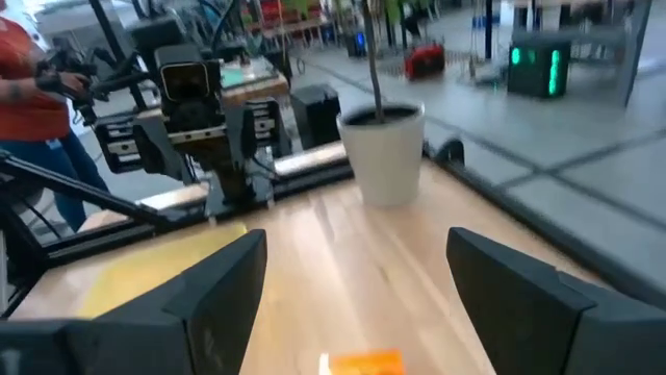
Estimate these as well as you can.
**Along the approach vector, what's the offset from the TCP to the white pot located at (384, 155), in centimeters?**
37.0

**How far across, left or right, is the white pot located at (384, 155) from the jaws, in centimeters? Positive means left.**
-6.3

